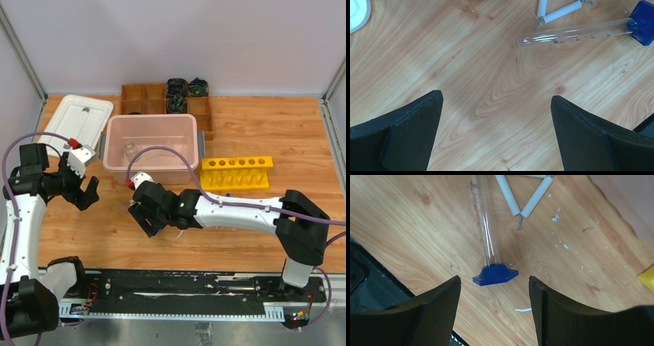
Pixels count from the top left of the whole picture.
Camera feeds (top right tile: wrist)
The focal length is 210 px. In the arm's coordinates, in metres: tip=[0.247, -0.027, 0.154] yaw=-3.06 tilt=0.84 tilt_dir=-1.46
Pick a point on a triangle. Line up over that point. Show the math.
Triangle: at (560, 0)
Going straight down, the gripper lands at: (500, 81)
Gap right in the image ≈ 0.083 m
Gap up in the image ≈ 0.115 m
Image right, in the arm's axes = (cos(yaw), sin(yaw)) = (cos(-3.06), sin(-3.06)) = (-0.997, -0.082)
Image up, in the arm's axes = (-sin(yaw), cos(yaw)) = (0.082, -0.997)
Move = gap right * image right + gap up * image up = 0.083 * (-0.997, -0.082) + 0.115 * (0.082, -0.997) = (-0.073, -0.121) m
New position = tip + move = (0.247, -0.027) + (-0.073, -0.121) = (0.174, -0.148) m
Distance to move = sqrt((-0.073)^2 + (-0.121)^2) = 0.141 m
Lined up already (within 0.02 m)? 0.141 >= 0.02, so no
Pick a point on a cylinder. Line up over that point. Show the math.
Cylinder: at (577, 32)
Going straight down, the gripper lands at: (500, 81)
Gap right in the image ≈ 0.107 m
Gap up in the image ≈ 0.072 m
Image right, in the arm's axes = (cos(yaw), sin(yaw)) = (cos(-3.06), sin(-3.06)) = (-0.997, -0.082)
Image up, in the arm's axes = (-sin(yaw), cos(yaw)) = (0.082, -0.997)
Move = gap right * image right + gap up * image up = 0.107 * (-0.997, -0.082) + 0.072 * (0.082, -0.997) = (-0.101, -0.081) m
New position = tip + move = (0.247, -0.027) + (-0.101, -0.081) = (0.146, -0.108) m
Distance to move = sqrt((-0.101)^2 + (-0.081)^2) = 0.129 m
Lined up already (within 0.02 m)? 0.129 >= 0.02, so no
